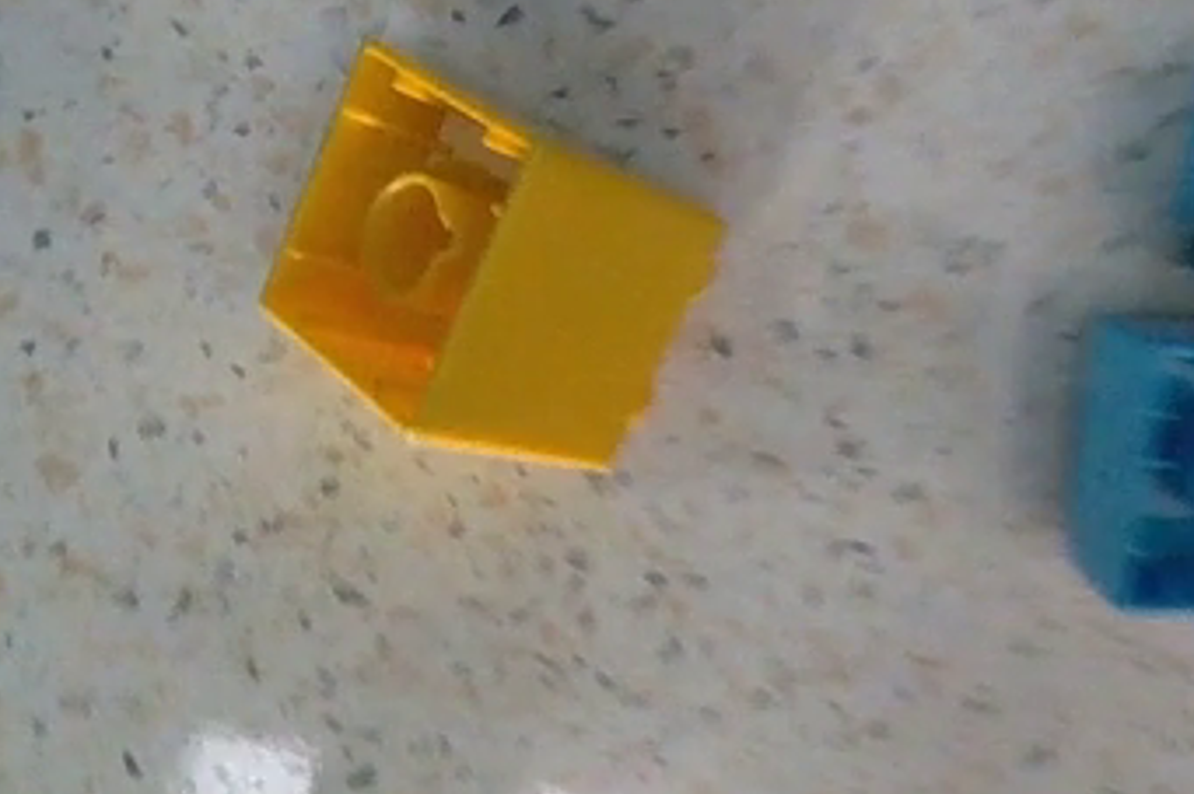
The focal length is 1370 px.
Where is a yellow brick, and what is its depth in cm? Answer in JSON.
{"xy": [491, 260], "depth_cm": 12.7}
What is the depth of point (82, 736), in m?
0.172
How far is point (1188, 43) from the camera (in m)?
0.159
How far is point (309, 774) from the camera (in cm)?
17.8
